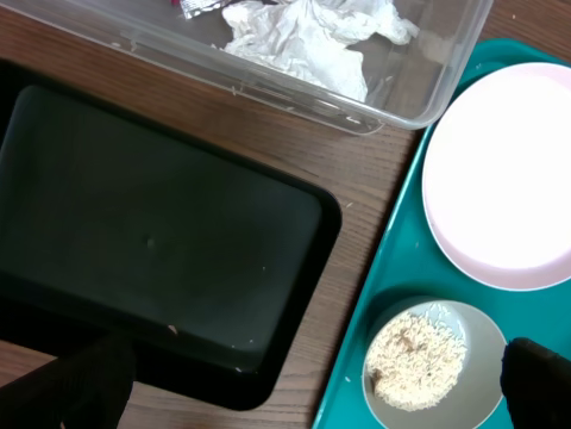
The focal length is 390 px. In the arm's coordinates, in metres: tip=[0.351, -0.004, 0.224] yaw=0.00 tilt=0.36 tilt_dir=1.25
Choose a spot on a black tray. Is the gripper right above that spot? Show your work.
Black tray: pixel (119, 228)
Spot straight below the gripper: (286, 223)
Offset right in the image ≈ -0.134 m
Offset up in the image ≈ -0.003 m
Image right, in the arm's axes = (cos(yaw), sin(yaw)) = (cos(0.00), sin(0.00)) = (1.000, 0.000)
Image up, in the arm's axes = (-sin(yaw), cos(yaw)) = (0.000, 1.000)
Move = offset right · image right + offset up · image up = -0.134 · (1.000, 0.000) + (-0.003) · (0.000, 1.000) = (-0.134, -0.003) m
Goal = tip + move = (0.351, -0.004) + (-0.134, -0.003) = (0.217, -0.007) m
Length of the move = √((-0.134)² + (-0.003)²) = 0.134 m
Lined up (within 0.02 m)? 0.134 ≥ 0.02, so no
